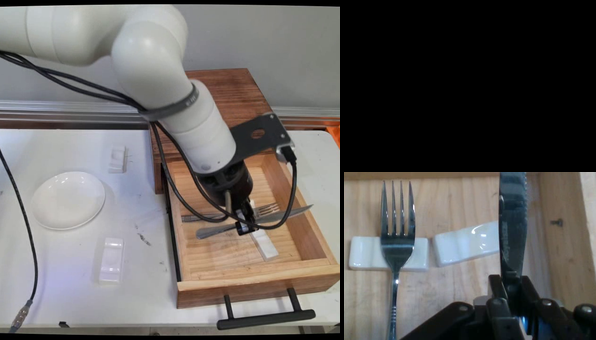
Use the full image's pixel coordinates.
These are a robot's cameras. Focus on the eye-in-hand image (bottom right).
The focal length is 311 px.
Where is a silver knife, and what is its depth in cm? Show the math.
Position in the image: (513, 196)
Edge pixels: (499, 199), (526, 199)
Apparent span = 526 - 499 = 27 px
Real span ~ 1.4 cm
Depth = focal length * real span / apparent span = 311 * 1.4 / 27 = 16.1 cm
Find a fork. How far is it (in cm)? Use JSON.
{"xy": [397, 250], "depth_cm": 29.4}
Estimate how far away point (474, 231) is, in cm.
30.8
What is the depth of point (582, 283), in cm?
25.6
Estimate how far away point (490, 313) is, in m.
0.129
